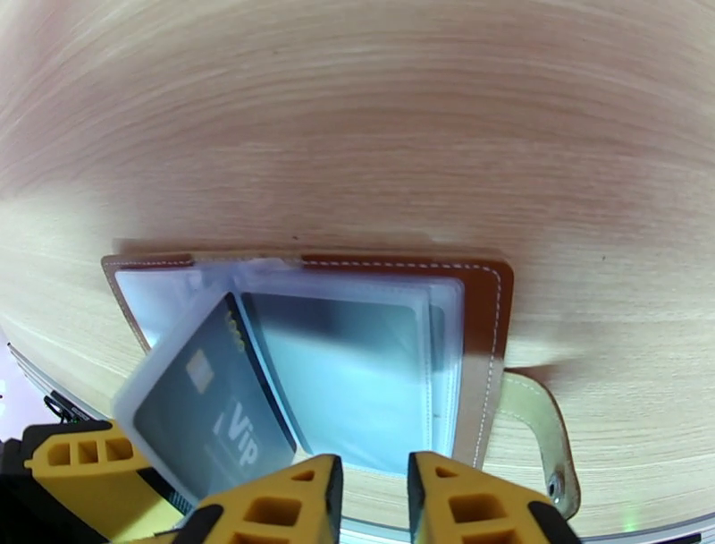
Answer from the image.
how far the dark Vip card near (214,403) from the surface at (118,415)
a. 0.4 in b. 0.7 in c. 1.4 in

c

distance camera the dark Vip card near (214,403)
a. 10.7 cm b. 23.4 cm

a

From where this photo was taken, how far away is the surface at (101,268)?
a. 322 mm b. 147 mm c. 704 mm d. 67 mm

b

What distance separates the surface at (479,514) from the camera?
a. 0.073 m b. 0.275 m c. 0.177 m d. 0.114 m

a

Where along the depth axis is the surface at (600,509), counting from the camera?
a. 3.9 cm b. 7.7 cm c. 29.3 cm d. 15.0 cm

d

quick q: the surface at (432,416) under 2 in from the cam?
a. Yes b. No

b

